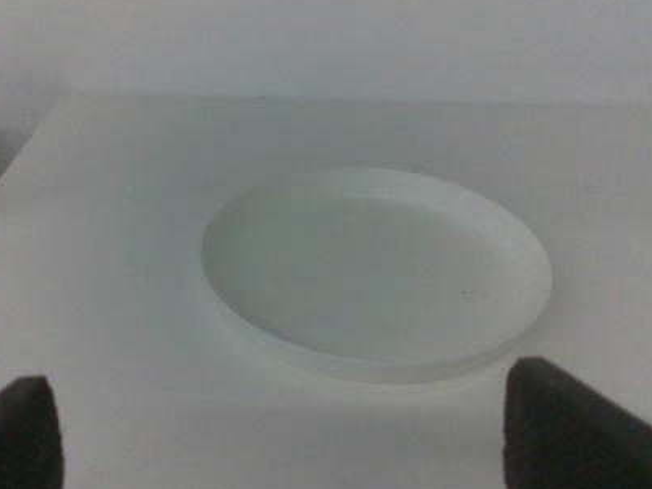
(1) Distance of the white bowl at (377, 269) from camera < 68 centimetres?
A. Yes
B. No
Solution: A
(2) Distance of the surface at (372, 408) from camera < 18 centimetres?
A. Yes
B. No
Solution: B
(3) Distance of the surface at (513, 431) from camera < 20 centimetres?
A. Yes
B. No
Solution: A
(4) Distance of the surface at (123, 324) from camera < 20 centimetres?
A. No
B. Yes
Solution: A
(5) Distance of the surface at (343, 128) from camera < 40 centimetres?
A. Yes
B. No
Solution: B
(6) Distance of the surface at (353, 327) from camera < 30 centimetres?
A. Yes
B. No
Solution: B
